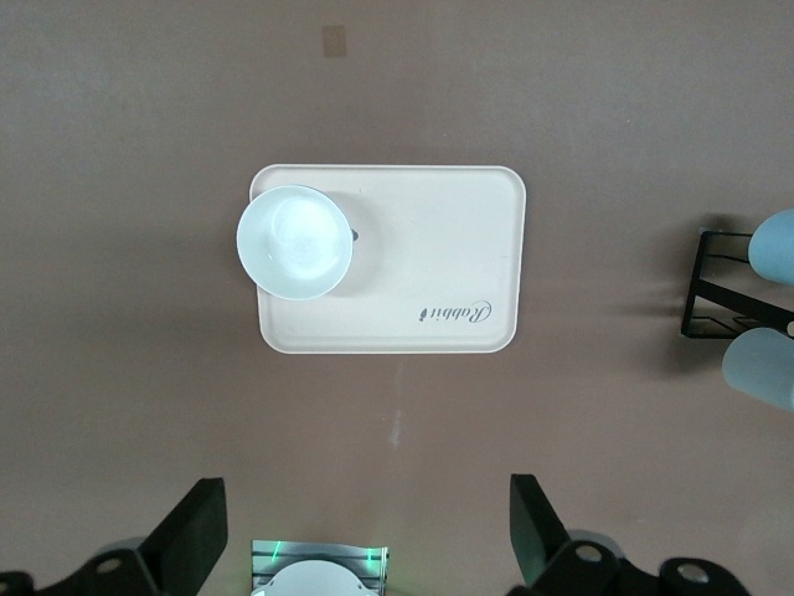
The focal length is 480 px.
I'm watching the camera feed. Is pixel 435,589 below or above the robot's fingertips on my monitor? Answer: below
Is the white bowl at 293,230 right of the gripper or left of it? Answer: left
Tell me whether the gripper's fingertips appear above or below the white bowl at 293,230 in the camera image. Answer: below
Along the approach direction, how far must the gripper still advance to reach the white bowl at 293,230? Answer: ~37.9 cm
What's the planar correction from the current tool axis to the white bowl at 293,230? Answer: 10.9 cm left / 11.0 cm up
